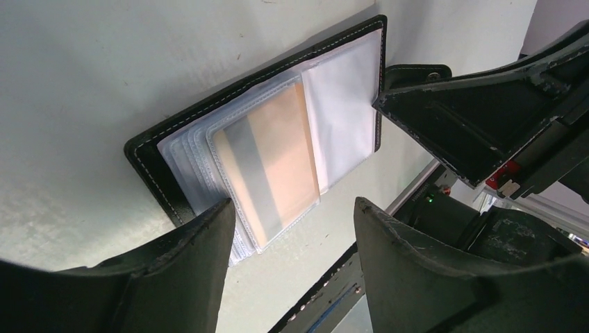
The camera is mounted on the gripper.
Relative to the camera, the point at (354, 78) sits at a depth of 7.1 inches.
In the real scene, the tan credit card at (277, 159) and the point at (528, 182) are separated by 5.3 inches, point to point.
Between the tan credit card at (277, 159) and the point at (180, 292), the more distant from the lens is the tan credit card at (277, 159).
Along the camera's viewing axis, the point at (492, 175) is 6.7 inches out.
